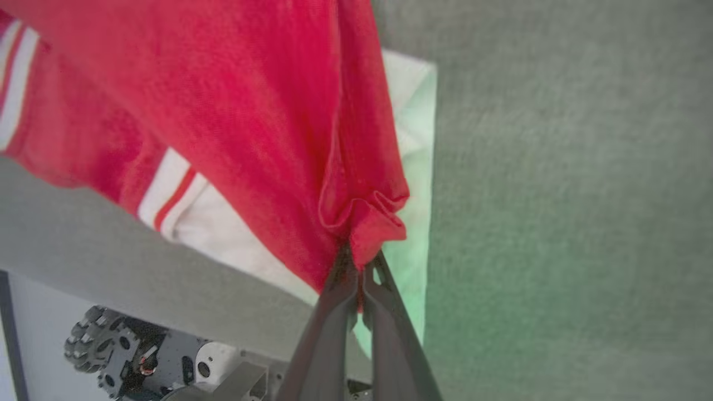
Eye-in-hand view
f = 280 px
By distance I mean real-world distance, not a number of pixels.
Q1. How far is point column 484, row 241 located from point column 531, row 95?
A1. About 4.6 centimetres

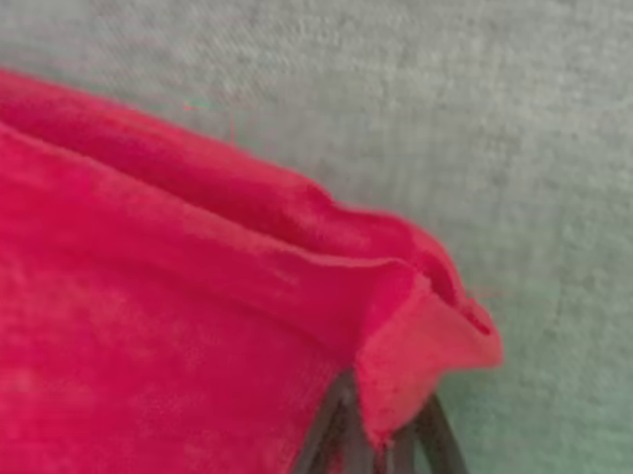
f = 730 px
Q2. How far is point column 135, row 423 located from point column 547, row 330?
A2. About 6.3 centimetres

